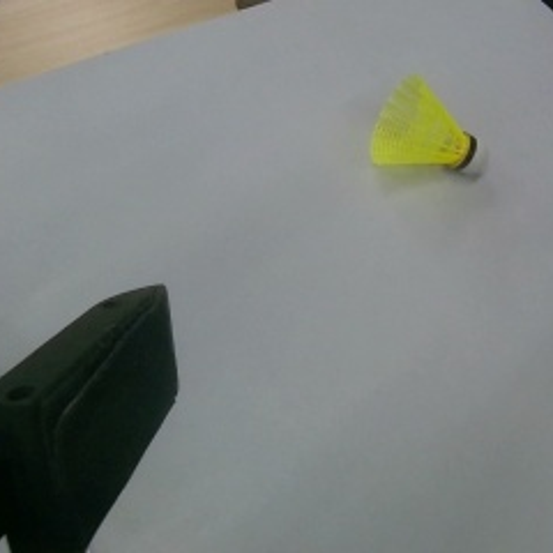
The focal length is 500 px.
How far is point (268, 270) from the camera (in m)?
0.31
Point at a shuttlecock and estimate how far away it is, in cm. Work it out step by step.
Location: (420, 127)
Edge pixels: (426, 166), (433, 93)
Apparent span = sqrt((433 - 426)^2 + (166 - 93)^2) = 73 px
Real span ≈ 4.9 cm
Depth = focal length * real span / apparent span = 500 * 4.9 / 73 = 33.6 cm
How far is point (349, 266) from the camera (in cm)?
32.1
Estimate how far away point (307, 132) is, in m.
0.36
